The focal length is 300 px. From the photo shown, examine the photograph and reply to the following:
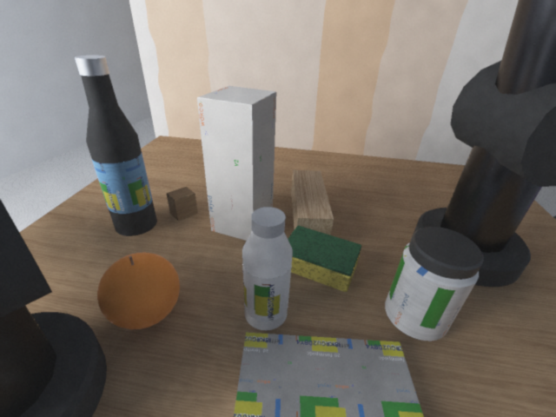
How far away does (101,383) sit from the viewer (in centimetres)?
25.2

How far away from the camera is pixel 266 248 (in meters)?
0.26

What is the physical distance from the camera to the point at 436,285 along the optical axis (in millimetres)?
265

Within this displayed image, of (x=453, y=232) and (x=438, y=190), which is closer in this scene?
(x=453, y=232)

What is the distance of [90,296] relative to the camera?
34.2 centimetres

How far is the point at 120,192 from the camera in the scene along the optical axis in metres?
0.39

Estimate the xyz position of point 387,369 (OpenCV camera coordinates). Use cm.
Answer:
(10.0, 14.6, 27.0)

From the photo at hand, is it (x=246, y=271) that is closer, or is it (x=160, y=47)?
(x=246, y=271)

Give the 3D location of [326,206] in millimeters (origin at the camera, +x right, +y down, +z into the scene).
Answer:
(71, -3, 437)

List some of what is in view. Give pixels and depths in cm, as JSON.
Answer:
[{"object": "jar", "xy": [433, 282], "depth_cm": 26.6}, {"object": "sponge", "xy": [323, 257], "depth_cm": 36.2}, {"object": "block", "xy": [311, 201], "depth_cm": 44.6}]

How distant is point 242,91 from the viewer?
37.6cm

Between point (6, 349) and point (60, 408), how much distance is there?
2.41 inches

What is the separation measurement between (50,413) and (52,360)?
4.1 centimetres

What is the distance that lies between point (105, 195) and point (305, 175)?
30.7cm

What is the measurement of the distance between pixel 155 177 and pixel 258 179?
0.29 metres

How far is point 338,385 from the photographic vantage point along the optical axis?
0.26 meters

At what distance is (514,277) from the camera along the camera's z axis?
370 millimetres

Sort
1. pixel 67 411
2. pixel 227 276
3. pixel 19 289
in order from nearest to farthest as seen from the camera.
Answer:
1. pixel 19 289
2. pixel 67 411
3. pixel 227 276
